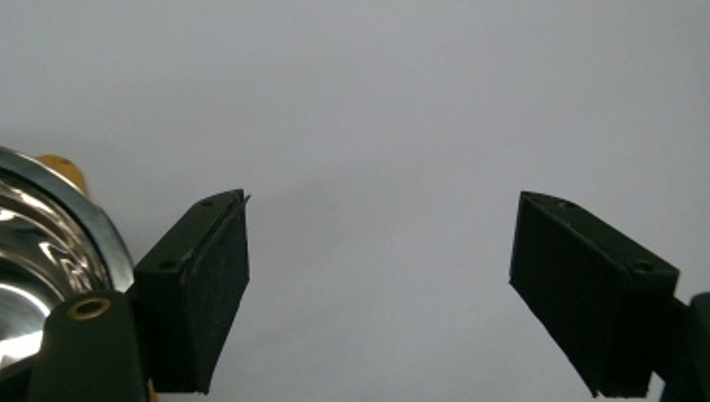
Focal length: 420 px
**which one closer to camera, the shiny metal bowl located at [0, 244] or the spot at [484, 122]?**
shiny metal bowl located at [0, 244]

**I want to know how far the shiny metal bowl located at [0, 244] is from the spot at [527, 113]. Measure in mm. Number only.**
272

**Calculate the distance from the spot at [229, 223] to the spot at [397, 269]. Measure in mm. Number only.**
127

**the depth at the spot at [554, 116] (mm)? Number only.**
269

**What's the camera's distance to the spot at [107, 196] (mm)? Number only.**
181

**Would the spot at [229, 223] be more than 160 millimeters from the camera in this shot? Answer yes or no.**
no

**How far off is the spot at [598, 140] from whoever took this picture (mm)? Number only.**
270

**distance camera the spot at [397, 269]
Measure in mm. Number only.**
201

